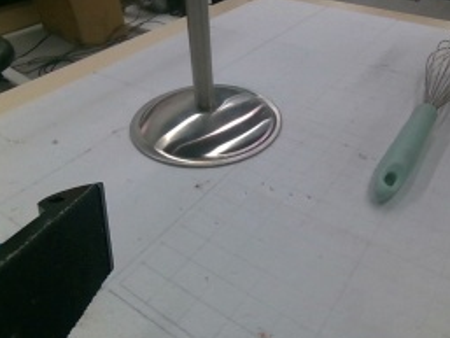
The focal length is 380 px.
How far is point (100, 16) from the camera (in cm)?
196.8
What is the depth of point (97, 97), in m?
0.42
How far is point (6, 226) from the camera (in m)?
0.27
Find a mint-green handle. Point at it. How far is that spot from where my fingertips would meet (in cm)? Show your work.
Where the fingertips would meet: pixel (286, 203), depth ≈ 11.4 cm
Mint-green handle: pixel (396, 163), depth ≈ 29.5 cm
Forward = object depth − fingertip depth = 29.5 − 11.4 = 18.1 cm
Right of the fingertips ≈ 10.1 cm
Down from the fingertips ≈ -1.9 cm
Total distance = √(forward² + right² + down²) = √(18.1² + 10.1² + (-1.9)²) = 20.8 cm
